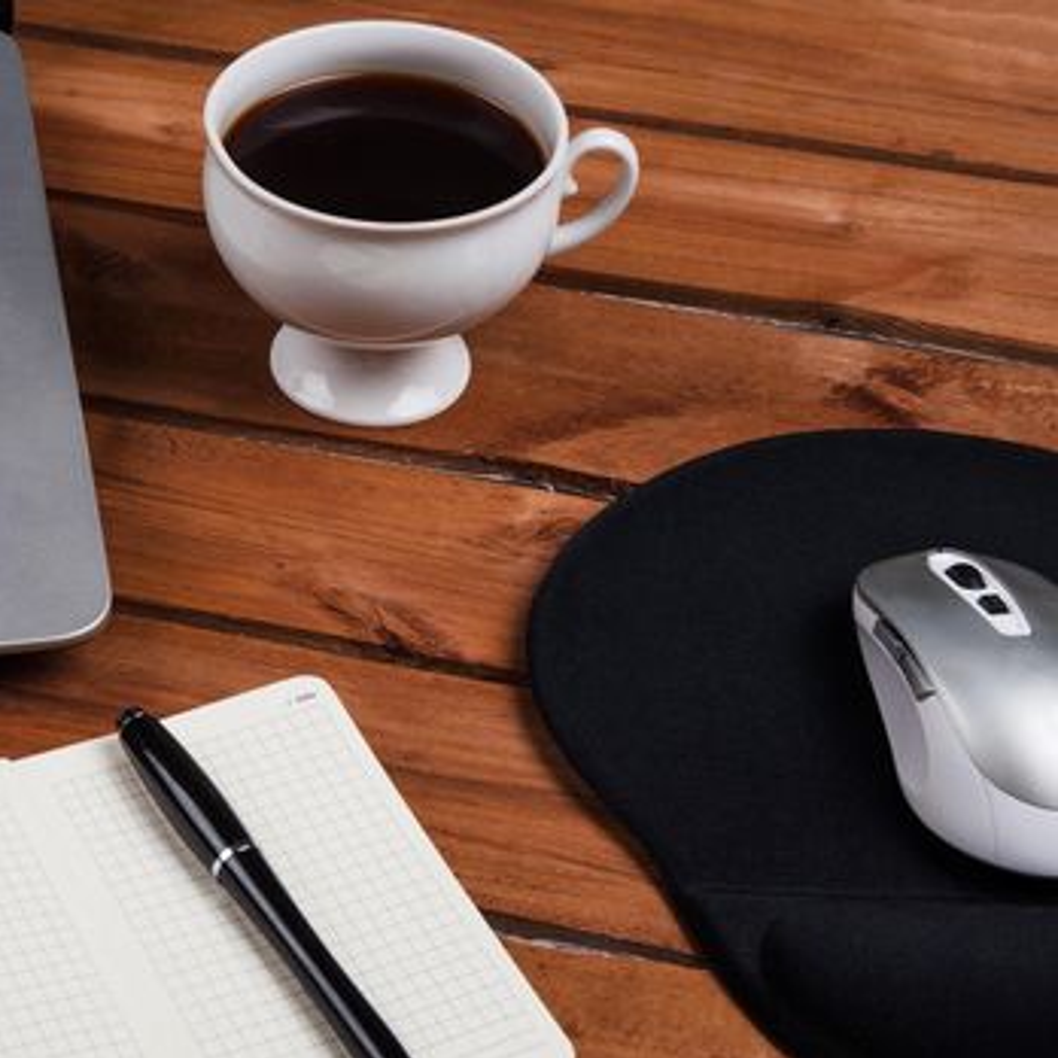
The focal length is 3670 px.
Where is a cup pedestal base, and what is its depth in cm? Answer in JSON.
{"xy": [369, 378], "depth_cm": 102.2}
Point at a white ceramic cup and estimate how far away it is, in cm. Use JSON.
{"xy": [390, 269], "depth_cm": 95.2}
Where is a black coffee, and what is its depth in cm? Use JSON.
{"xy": [384, 147], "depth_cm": 99.6}
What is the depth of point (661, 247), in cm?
108.9
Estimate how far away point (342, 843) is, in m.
0.900
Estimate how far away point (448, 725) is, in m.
0.942
